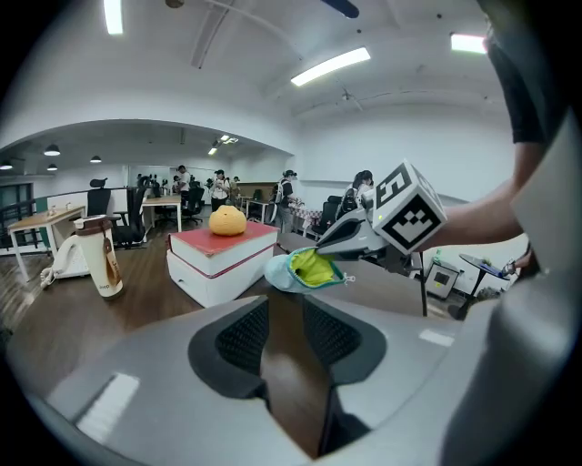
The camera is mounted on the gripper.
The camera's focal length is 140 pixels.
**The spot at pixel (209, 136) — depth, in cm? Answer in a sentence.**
In camera coordinates, the spot at pixel (209, 136) has a depth of 416.6 cm.

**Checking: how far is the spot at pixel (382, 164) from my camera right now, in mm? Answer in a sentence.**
The distance from the camera to the spot at pixel (382, 164) is 2211 mm.

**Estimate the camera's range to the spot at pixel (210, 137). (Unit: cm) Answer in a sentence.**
Seen from the camera, the spot at pixel (210, 137) lies at a depth of 424.2 cm.

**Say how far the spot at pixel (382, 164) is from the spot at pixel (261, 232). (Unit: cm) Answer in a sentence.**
The spot at pixel (382, 164) and the spot at pixel (261, 232) are 294.8 cm apart.

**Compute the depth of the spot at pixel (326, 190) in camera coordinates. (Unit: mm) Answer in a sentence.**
Seen from the camera, the spot at pixel (326, 190) lies at a depth of 3224 mm.

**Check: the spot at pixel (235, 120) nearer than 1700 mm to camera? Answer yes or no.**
No.

